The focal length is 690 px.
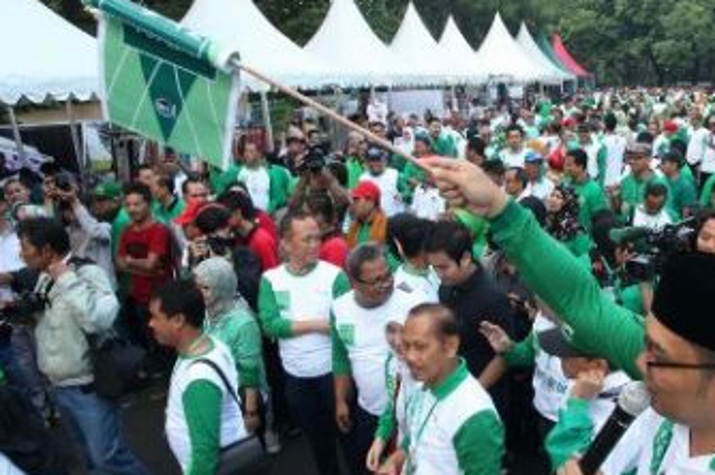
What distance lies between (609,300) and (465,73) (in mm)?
20532

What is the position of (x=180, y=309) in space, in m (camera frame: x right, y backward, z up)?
(-0.83, -3.48, -0.35)

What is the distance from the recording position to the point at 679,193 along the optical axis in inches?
315

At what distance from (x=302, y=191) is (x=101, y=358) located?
3354 mm

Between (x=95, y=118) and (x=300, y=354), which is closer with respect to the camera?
(x=300, y=354)

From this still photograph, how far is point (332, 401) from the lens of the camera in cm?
465

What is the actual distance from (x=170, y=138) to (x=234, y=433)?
1504 mm

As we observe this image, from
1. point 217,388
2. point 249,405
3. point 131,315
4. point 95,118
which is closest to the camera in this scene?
point 217,388

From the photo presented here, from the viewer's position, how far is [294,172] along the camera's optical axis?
11.6m

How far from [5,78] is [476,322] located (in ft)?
22.7

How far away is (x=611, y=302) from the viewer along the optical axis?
2.02 meters

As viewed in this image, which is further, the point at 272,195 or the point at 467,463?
the point at 272,195

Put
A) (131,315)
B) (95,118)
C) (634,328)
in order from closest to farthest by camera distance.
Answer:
(634,328), (131,315), (95,118)

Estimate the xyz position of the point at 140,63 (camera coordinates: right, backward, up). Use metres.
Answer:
(-0.93, -3.26, 0.76)

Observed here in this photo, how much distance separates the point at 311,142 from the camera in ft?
48.6

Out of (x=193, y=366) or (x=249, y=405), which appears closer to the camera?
(x=193, y=366)

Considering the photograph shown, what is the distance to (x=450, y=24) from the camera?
23860 millimetres

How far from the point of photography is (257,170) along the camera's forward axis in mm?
9144

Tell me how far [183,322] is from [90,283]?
141 cm

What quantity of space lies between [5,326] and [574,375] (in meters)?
4.12

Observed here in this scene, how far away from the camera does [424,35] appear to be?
835 inches

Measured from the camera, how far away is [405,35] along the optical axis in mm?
20631

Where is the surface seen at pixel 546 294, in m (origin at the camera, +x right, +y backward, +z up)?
(0.56, -1.98, -0.17)
